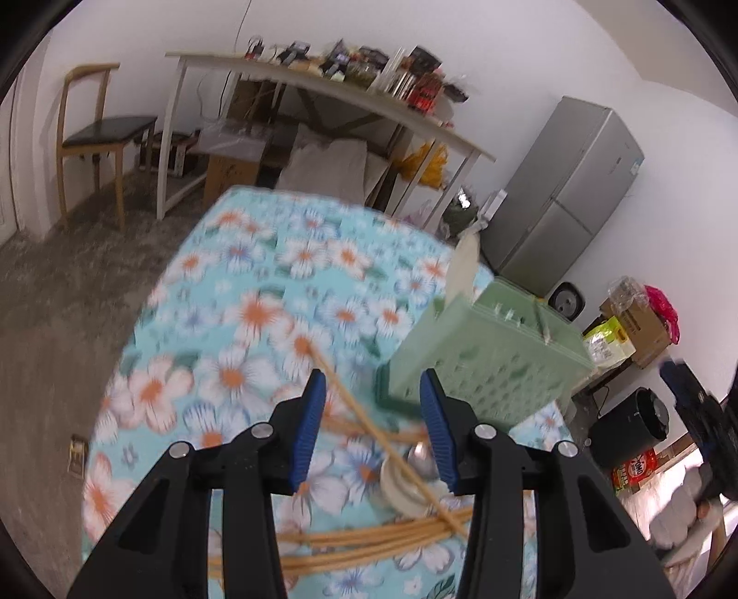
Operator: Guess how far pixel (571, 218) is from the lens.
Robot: around 154.5 centimeters
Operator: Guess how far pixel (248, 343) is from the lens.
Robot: around 22.2 centimeters
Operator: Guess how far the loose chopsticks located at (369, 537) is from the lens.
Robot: around 15.8 centimeters
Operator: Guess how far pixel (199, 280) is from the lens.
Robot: around 25.6 centimeters
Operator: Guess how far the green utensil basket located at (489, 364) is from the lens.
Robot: around 20.9 centimeters
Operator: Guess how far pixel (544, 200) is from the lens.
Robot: around 157.3 centimeters
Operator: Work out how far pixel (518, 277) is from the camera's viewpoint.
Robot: around 192.3 centimeters
